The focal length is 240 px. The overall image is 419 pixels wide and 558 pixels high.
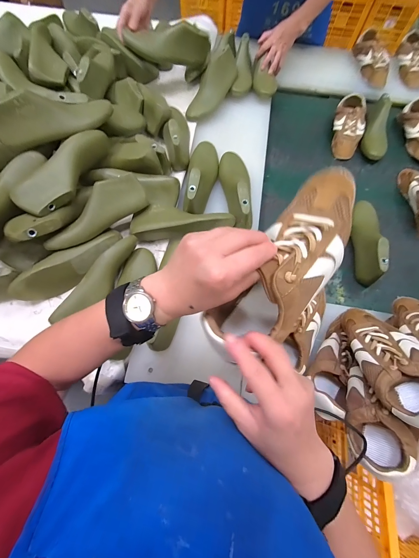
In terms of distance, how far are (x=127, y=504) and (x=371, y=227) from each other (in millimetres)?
725

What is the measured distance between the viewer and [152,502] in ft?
0.53

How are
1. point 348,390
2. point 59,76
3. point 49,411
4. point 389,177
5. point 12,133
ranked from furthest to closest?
point 389,177, point 59,76, point 12,133, point 348,390, point 49,411

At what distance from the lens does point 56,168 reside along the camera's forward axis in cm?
53.7

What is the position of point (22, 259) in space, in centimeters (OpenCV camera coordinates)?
(-43.2, -4.6, 56.4)

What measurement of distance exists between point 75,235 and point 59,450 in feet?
1.52

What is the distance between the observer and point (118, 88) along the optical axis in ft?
2.46

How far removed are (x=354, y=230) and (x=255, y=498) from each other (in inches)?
26.34

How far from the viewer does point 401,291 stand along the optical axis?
0.66m

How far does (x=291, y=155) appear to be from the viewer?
0.81 metres

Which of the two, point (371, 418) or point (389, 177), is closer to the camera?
point (371, 418)

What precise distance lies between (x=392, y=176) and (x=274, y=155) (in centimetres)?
39.5

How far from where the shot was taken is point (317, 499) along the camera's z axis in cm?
21.1

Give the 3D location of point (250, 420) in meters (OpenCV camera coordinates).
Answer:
(0.036, 0.123, 0.213)

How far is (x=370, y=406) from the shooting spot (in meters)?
0.41

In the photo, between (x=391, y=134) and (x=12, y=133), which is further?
(x=391, y=134)

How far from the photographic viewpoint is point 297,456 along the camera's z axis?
20.6cm

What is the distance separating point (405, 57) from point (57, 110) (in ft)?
3.97

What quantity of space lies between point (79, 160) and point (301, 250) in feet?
1.80

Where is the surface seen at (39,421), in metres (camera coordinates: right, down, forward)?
(-0.158, 0.133, 0.227)

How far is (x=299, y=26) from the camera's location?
80.3 centimetres

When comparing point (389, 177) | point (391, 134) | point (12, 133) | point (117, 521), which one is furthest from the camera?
point (391, 134)

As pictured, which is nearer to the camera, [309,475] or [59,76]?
[309,475]
